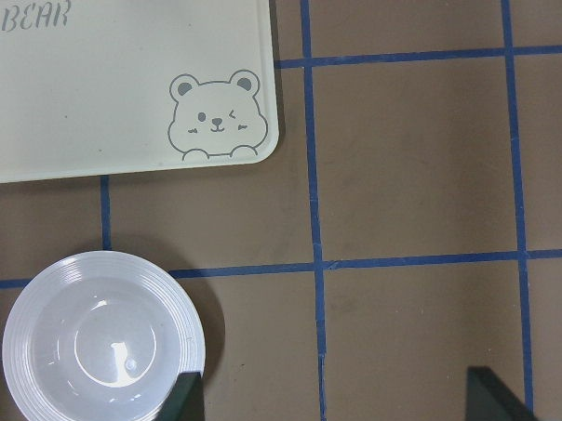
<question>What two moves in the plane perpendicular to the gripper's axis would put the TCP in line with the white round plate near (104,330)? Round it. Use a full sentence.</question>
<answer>It's 24 centimetres left and 10 centimetres down in the gripper's frame.</answer>
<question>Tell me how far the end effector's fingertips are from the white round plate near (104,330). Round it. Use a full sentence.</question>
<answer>The white round plate is located 42 centimetres from the end effector's fingertips.</answer>
